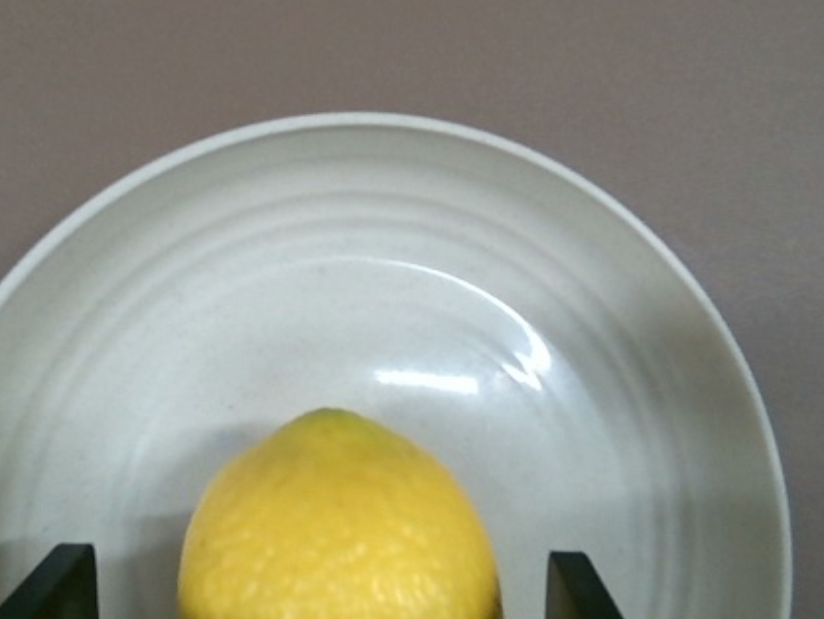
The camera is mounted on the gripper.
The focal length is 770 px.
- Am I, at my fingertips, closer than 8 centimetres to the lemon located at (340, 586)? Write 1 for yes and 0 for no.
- 1
